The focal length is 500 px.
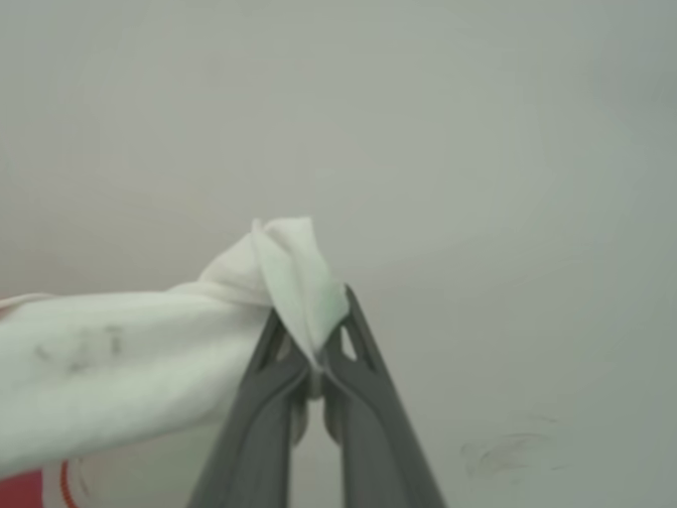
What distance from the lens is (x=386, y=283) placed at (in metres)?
0.426

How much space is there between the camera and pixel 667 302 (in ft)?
1.448

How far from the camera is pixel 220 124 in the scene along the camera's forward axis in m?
0.372

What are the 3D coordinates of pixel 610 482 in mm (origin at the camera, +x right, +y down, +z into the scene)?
(288, 242, 519)

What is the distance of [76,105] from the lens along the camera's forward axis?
0.364m

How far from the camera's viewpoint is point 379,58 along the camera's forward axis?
36.0 cm

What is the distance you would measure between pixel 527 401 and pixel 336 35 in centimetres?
37.0

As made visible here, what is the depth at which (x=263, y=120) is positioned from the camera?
37.2cm

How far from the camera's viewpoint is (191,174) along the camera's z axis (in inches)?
15.17

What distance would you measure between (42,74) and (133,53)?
0.236 feet

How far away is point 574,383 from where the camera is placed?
1.545ft

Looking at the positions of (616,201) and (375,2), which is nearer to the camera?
(375,2)

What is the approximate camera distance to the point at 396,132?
14.94 inches

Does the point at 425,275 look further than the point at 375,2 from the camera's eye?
Yes

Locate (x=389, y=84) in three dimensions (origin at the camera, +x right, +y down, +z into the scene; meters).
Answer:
(0.037, -0.125, 0.367)

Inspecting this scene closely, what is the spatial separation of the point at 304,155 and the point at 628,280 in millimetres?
297

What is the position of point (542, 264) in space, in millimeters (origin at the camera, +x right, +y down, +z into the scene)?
(172, 9, 424)

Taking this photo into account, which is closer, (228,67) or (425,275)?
(228,67)

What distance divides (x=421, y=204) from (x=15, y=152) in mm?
325

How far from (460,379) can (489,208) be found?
166 millimetres
